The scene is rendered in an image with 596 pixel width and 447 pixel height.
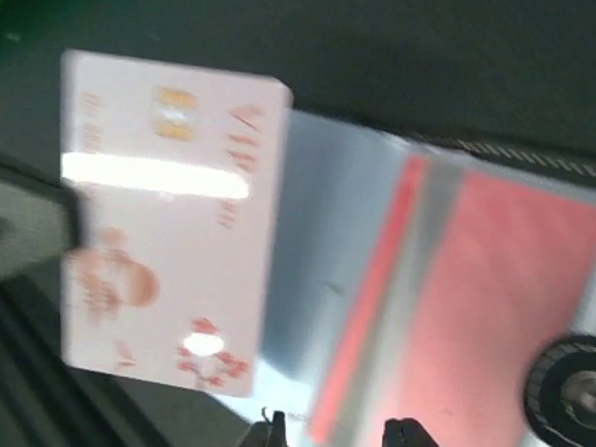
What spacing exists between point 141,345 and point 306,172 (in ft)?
0.226

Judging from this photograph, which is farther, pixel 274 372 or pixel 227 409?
pixel 227 409

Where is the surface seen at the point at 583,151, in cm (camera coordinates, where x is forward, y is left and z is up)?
(13.4, -6.8, 1.7)

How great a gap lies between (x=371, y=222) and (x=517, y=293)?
4.4cm

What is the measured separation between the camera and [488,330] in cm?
13.3

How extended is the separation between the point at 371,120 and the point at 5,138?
0.266m

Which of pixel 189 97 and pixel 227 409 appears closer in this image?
pixel 189 97

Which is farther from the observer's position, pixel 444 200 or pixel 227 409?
pixel 227 409

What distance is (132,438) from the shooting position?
8.90 inches

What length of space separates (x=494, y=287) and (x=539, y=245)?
0.014 m

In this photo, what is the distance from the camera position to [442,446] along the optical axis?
13.5 centimetres

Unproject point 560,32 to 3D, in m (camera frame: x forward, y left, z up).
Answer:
(0.143, -0.066, 0.048)

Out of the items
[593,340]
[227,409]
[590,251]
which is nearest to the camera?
[593,340]

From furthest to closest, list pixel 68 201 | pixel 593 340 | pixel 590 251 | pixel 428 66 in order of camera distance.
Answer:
1. pixel 428 66
2. pixel 68 201
3. pixel 590 251
4. pixel 593 340

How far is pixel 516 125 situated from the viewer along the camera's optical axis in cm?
14.6

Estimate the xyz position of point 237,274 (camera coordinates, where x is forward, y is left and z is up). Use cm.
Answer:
(14.7, 1.5, -1.3)

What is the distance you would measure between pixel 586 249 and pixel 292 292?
0.082m

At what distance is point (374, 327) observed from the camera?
5.98 inches

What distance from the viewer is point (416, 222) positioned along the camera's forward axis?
0.491 ft

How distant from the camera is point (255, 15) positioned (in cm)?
22.1

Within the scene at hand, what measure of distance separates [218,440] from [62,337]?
117 mm

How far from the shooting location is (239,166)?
0.141m

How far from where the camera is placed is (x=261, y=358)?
0.174 m
